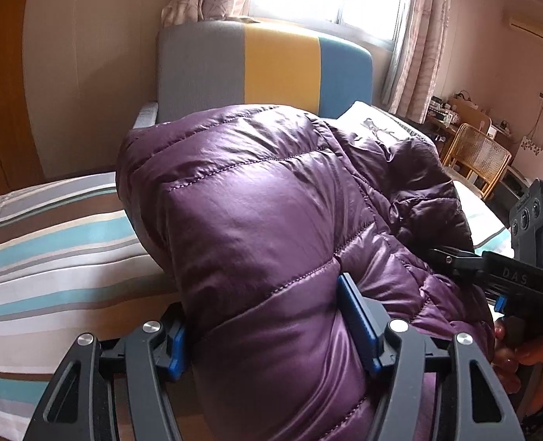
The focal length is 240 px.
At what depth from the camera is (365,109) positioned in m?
0.967

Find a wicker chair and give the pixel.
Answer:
[477, 152]

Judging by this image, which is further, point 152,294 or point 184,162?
point 152,294

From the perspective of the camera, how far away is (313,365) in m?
0.083

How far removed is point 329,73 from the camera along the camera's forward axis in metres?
1.050

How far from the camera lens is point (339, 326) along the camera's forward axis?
0.327ft

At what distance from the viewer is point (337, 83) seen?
1.087 metres

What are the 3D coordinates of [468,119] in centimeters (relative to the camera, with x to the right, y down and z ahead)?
(161.6, -82.1, 134.4)

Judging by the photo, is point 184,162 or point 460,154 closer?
point 184,162

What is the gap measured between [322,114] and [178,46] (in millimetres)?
788

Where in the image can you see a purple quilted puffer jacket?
(257, 200)

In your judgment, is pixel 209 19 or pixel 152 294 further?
pixel 209 19

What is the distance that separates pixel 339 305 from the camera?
108 mm

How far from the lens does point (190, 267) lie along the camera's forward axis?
93mm

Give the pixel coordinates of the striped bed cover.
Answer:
(37, 255)

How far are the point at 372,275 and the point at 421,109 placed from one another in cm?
175.2

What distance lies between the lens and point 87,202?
11.22 inches

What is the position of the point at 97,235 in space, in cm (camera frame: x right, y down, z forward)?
(-21.9, 1.9, 24.5)

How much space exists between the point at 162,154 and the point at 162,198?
0.029 meters

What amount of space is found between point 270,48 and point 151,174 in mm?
1095
